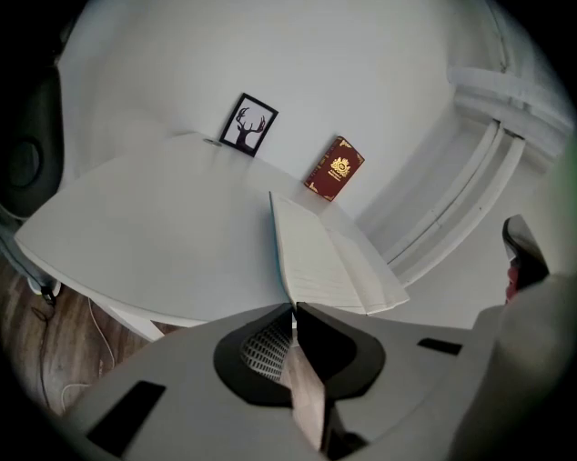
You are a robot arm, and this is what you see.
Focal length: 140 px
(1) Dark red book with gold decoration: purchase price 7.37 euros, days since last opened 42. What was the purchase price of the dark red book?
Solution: The dark red book's purchase price was 7.37 euros.
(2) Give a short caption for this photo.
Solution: Gripper over a white table with books
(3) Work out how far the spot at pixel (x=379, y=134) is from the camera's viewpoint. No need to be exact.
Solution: 21in.
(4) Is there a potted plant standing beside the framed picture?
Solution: No, there isn't.
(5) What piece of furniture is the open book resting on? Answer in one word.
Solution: Table
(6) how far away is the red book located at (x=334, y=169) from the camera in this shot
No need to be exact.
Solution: 23in.
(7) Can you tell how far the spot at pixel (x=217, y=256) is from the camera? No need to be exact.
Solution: 5in.
